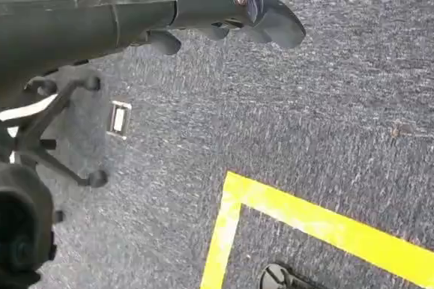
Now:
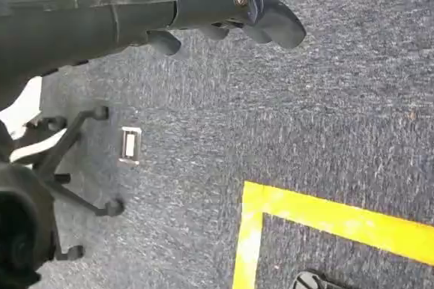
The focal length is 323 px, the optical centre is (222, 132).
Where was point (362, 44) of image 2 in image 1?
[358, 54]
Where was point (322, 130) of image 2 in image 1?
[308, 133]
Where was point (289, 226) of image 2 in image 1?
[265, 219]
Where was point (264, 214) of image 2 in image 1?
[242, 205]
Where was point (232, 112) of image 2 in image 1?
[223, 102]
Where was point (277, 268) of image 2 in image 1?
[249, 257]
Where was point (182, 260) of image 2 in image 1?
[159, 238]
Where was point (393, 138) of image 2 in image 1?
[374, 151]
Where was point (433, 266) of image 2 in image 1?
[392, 273]
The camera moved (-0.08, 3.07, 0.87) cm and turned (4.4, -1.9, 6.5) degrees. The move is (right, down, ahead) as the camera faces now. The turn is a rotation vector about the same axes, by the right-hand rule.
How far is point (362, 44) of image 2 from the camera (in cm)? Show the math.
Same point in image 1: (358, 54)
Lens distortion: small
Corrected for the turn = (358, 54) rotated by (-4.4, 1.9, -6.5) degrees = (360, 64)
Parallax in y = 64 − 44 = 20 px
Pixels from centre = 64 − 132 = -68 px
Depth = (focal length × move down − pixels from centre × move ahead) / parallax = (323 × 3.07 − (-68) × 0.87) / 20 = (991.61 − (-59.16)) / 20 = 1050.77 / 20 = 52.5 cm
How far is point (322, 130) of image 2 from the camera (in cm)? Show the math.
Same point in image 1: (308, 133)
Lens distortion: small
Corrected for the turn = (308, 133) rotated by (-4.4, 1.9, -6.5) degrees = (321, 147)
Parallax in y = 147 − 130 = 17 px
Pixels from centre = 147 − 132 = 15 px
Depth = (focal length × move down − pixels from centre × move ahead) / parallax = (323 × 3.07 − 15 × 0.87) / 17 = (991.61 − 13.05) / 17 = 978.56 / 17 = 57.6 cm
